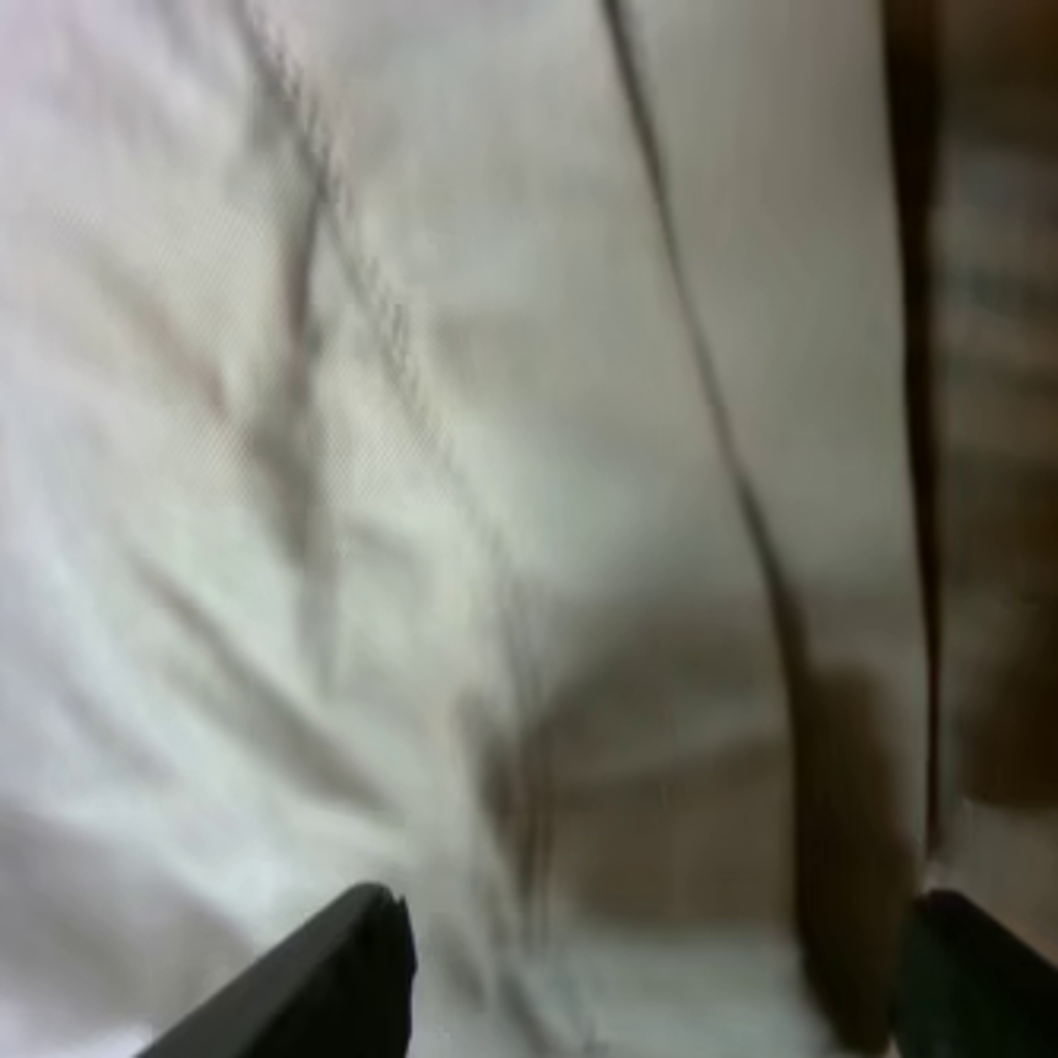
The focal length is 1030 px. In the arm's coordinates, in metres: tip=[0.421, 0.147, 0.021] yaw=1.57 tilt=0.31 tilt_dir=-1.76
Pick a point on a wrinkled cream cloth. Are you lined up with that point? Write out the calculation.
Wrinkled cream cloth: at (274, 416)
Where the gripper would land: (713, 803)
Offset right in the image ≈ -0.055 m
Offset up in the image ≈ 0.039 m
Image right, in the arm's axes = (cos(yaw), sin(yaw)) = (cos(1.57), sin(1.57)) = (0.001, 1.000)
Image up, in the arm's axes = (-sin(yaw), cos(yaw)) = (-1.000, 0.001)
Move = offset right · image right + offset up · image up = -0.055 · (0.001, 1.000) + 0.039 · (-1.000, 0.001) = (-0.039, -0.055) m
Goal = tip + move = (0.421, 0.147) + (-0.039, -0.055) = (0.382, 0.092) m
Distance to move = √((-0.039)² + (-0.055)²) = 0.067 m
Lined up (within 0.02 m)? 0.067 ≥ 0.02, so no
